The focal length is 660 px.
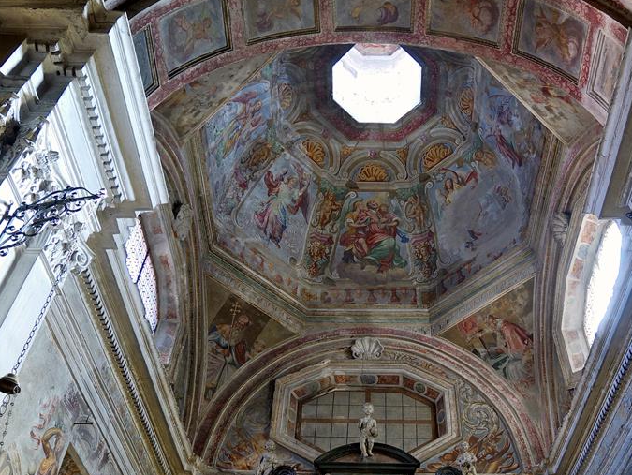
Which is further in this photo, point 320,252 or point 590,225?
point 320,252

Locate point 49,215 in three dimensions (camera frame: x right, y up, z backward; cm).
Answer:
(-214, 17, -554)

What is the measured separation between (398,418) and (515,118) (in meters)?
6.13

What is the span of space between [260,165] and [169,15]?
6.48 meters

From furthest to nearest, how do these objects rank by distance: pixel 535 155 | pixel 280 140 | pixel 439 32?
pixel 280 140, pixel 535 155, pixel 439 32

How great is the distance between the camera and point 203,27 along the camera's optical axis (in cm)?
810

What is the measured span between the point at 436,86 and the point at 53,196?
35.1 feet

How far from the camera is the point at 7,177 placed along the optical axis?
16.6ft

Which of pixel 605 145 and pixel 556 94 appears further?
pixel 556 94

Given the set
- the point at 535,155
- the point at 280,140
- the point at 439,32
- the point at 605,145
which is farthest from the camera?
the point at 280,140

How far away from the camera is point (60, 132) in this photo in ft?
19.1

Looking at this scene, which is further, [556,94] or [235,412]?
[235,412]

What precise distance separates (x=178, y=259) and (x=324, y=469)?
4.33m

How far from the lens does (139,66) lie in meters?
7.00

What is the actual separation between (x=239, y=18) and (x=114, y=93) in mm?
2599

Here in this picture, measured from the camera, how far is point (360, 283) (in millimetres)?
14421

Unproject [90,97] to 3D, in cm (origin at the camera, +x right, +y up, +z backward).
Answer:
(-198, 122, -608)

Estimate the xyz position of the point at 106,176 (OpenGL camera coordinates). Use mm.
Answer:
(-2009, 579, -6598)

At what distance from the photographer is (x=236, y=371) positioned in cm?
1282

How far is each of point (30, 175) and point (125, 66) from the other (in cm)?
148

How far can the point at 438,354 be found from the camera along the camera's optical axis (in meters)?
13.0

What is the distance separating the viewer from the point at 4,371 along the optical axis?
5.13 meters

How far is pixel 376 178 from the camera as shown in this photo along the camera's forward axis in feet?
49.6
